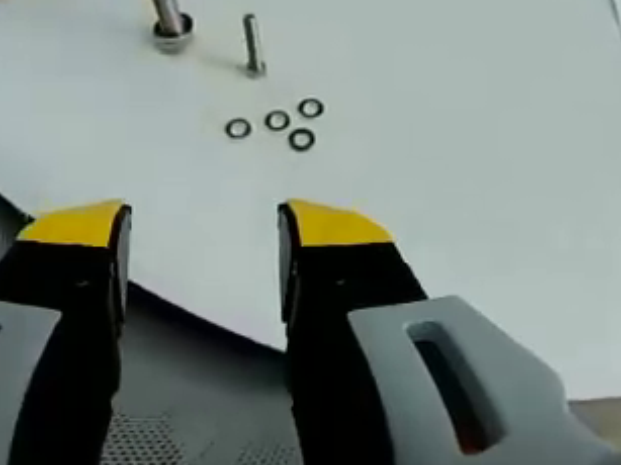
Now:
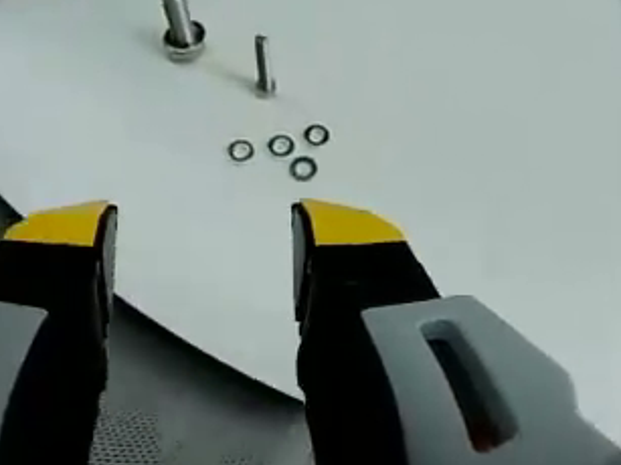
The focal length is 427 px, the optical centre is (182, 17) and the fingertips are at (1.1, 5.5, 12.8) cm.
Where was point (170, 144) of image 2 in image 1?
[167, 129]
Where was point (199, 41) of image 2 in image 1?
[187, 31]
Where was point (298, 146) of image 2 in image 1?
[293, 120]
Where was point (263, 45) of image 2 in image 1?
[252, 24]
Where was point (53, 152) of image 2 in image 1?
[52, 148]
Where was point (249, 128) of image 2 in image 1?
[244, 107]
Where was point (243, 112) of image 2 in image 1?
[236, 92]
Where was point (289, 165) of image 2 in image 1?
[287, 138]
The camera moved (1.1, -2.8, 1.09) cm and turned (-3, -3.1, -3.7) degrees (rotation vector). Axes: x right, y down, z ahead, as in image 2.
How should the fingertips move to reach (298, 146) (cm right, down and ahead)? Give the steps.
Match in image 1: (293, 120)
Lens distortion: too large to triangulate
Depth ≈ 29.1 cm
Right of the camera ≈ 8.3 cm
Down from the camera ≈ 9.3 cm
Offset = (right, down, depth) − fingertips = (8.3, 9.3, 29.1) − (1.1, 5.5, 12.8) = (7.2, 3.8, 16.3) cm
Is that point where the fingertips would close? no
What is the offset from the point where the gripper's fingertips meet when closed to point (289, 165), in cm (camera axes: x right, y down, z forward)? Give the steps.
Match in image 1: (287, 138)
Lens distortion: too large to triangulate
Depth ≈ 28.1 cm
Right of the camera ≈ 7.5 cm
Down from the camera ≈ 10.4 cm
Offset = (right, down, depth) − fingertips = (7.5, 10.4, 28.1) − (1.1, 5.5, 12.8) = (6.4, 4.9, 15.3) cm
Is that point where the fingertips would close? no
